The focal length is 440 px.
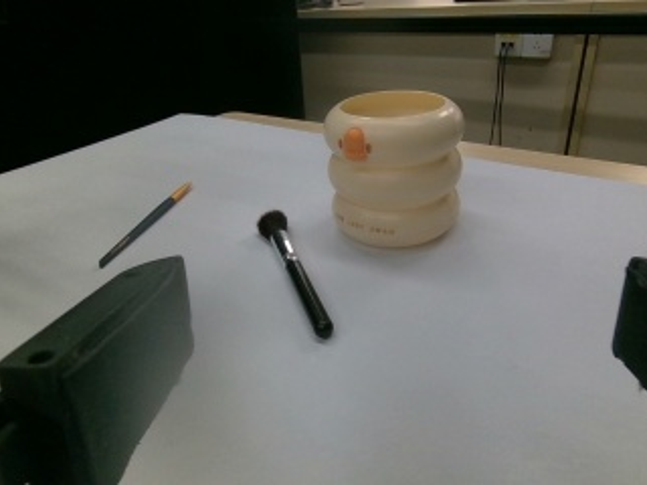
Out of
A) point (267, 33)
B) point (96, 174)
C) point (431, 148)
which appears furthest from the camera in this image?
point (267, 33)

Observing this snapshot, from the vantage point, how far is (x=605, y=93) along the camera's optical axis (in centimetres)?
128.9

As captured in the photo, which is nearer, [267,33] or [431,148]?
[431,148]

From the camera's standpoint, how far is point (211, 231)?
1.273 feet

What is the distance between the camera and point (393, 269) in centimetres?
31.0

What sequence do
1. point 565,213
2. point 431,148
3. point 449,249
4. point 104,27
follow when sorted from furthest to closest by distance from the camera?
point 104,27
point 565,213
point 449,249
point 431,148

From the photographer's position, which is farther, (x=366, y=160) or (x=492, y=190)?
(x=492, y=190)

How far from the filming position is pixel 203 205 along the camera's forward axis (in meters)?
0.435

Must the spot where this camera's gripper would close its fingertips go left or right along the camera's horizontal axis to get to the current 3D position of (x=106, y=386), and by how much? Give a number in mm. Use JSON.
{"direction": "left", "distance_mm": 50}

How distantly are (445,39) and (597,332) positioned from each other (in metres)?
1.466

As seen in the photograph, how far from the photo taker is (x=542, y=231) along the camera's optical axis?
33.0 cm

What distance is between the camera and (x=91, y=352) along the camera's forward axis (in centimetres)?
6.4

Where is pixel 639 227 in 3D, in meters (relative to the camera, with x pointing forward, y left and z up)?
(0.319, -0.246, 0.012)

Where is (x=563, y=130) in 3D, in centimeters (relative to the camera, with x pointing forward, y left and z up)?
(140.3, -80.4, 37.7)

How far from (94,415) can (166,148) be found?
0.579 metres

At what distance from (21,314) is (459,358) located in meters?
0.291

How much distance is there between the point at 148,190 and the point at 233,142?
0.506 ft

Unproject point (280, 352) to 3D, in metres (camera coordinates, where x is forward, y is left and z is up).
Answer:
(0.254, 0.024, -0.063)

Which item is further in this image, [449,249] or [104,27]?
[104,27]

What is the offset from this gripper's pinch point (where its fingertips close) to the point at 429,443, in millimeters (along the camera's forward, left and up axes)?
(81, -29, -84)

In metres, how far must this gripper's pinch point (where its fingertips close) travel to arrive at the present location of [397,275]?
0.195

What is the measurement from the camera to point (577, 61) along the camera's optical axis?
4.228 ft

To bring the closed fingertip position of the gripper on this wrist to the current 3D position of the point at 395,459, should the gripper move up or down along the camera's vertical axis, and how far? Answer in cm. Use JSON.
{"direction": "down", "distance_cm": 8.8}

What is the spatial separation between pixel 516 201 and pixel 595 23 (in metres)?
0.822

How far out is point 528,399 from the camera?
204mm

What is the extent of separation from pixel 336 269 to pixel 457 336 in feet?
0.340

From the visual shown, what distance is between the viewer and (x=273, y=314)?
0.930ft
